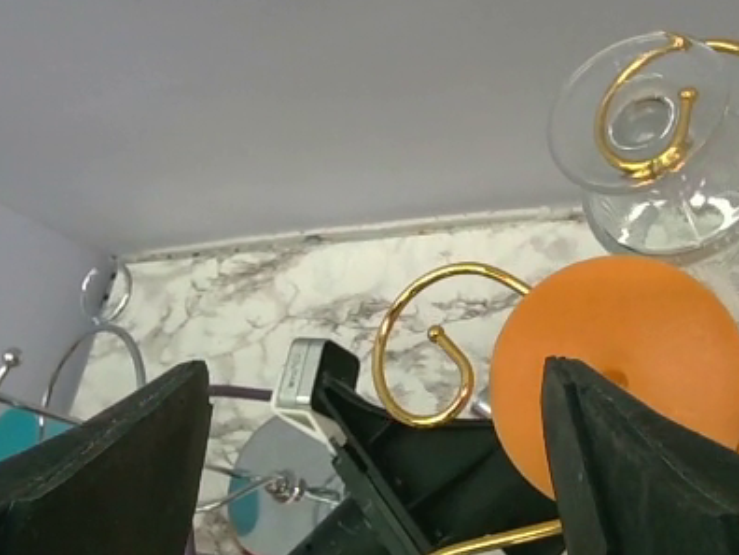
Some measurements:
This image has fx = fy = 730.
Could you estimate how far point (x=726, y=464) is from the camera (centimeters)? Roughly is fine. 9 cm
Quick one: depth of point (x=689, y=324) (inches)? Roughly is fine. 7 in
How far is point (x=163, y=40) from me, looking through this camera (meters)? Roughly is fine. 0.54 m
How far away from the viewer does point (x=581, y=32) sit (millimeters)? 444 mm
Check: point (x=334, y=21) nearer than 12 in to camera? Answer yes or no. no
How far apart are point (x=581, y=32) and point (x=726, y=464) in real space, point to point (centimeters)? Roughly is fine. 41 cm
